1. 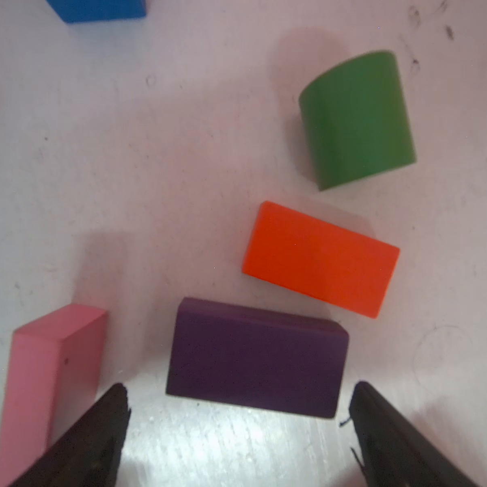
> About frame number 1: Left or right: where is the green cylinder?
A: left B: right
B
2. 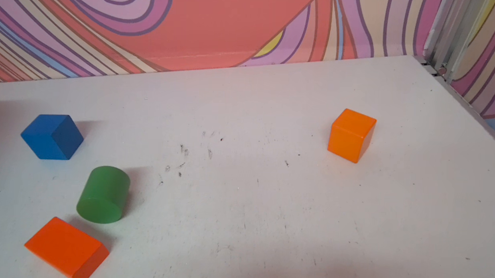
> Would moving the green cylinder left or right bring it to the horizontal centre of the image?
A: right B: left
A
